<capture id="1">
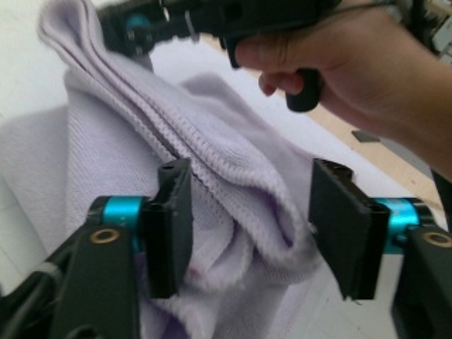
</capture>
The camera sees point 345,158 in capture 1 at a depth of 33.0 cm.
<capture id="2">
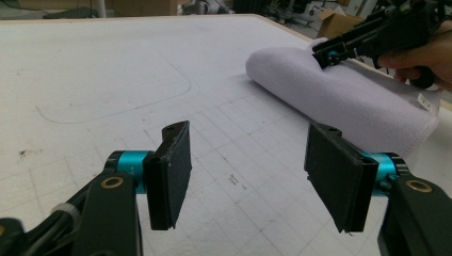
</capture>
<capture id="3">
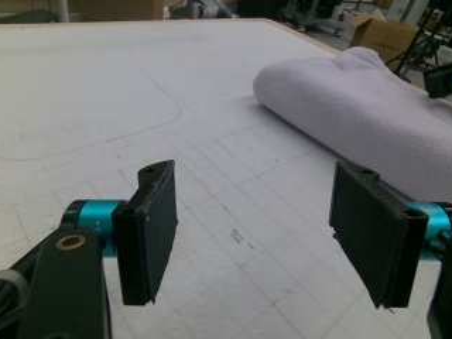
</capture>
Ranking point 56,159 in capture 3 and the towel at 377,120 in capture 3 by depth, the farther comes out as the towel at 377,120 in capture 3.
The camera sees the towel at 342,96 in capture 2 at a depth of 22.3 cm.
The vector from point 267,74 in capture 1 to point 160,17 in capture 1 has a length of 8.0 cm.
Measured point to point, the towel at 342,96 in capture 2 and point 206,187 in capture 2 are 15.7 cm apart.
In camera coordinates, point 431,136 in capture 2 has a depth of 28.0 cm.
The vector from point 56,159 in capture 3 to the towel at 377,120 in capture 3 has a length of 22.0 cm.
